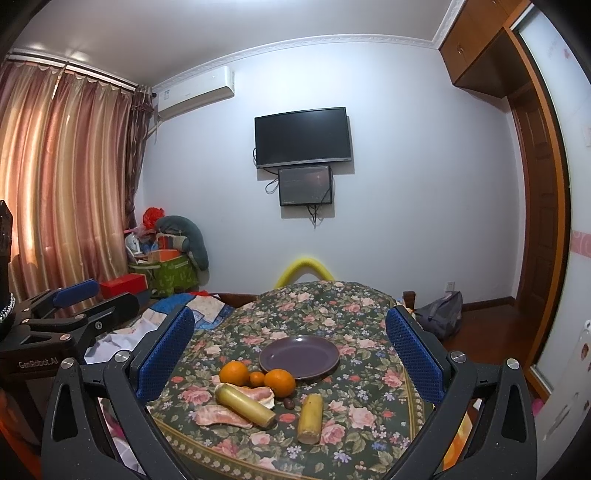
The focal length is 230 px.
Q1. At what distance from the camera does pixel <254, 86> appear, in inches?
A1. That's 65.5 in.

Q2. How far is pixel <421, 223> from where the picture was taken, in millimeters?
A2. Around 1568 mm.

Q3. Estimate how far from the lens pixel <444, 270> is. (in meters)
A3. Estimated at 1.580 m.

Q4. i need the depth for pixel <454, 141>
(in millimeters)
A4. About 1375 mm from the camera.

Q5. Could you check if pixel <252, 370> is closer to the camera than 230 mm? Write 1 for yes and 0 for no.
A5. 0

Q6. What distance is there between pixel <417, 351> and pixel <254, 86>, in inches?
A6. Roughly 85.7 in.

